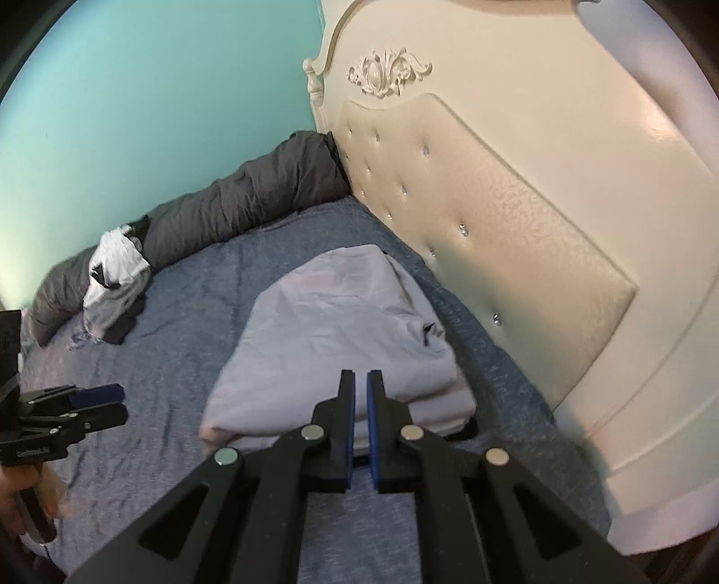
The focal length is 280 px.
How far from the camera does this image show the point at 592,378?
21.4cm

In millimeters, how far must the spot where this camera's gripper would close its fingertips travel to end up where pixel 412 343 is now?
117

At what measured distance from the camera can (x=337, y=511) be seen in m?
0.256

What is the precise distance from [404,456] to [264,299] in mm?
402

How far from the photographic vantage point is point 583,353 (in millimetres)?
213

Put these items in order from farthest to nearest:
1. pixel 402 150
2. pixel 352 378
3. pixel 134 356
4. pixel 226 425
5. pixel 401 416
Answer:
pixel 134 356 > pixel 402 150 > pixel 226 425 > pixel 352 378 > pixel 401 416

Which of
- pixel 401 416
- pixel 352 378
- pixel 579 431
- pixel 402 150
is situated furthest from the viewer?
pixel 402 150

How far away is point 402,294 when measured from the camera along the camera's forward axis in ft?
0.994

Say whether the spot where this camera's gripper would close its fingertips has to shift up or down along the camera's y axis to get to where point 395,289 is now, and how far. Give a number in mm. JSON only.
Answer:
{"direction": "up", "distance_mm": 59}

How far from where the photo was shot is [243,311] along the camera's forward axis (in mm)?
581

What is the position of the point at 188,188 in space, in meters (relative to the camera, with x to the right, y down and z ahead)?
(-0.740, -0.522, 0.947)

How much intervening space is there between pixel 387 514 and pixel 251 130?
4.109 feet

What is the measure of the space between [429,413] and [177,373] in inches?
20.33

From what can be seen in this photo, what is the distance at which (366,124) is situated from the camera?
514mm

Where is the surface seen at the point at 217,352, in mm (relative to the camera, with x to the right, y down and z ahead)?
(-285, 88, 502)

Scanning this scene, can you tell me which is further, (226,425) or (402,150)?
(402,150)

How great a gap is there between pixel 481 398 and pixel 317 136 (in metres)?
0.842

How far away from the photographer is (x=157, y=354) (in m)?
0.527

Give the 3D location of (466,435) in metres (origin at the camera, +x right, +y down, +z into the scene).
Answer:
(0.122, 0.143, 0.276)

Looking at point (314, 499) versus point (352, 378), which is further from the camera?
point (314, 499)

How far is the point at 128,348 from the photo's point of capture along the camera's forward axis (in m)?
0.557

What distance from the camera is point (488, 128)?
0.768 ft

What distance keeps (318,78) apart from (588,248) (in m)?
1.123

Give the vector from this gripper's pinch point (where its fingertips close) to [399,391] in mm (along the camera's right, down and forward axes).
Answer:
(30, 26, 74)

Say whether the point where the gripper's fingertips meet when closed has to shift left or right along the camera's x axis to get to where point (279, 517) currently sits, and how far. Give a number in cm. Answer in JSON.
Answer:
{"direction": "left", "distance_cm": 1.8}

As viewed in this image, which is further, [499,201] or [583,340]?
[499,201]

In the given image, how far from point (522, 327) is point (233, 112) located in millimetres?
1202
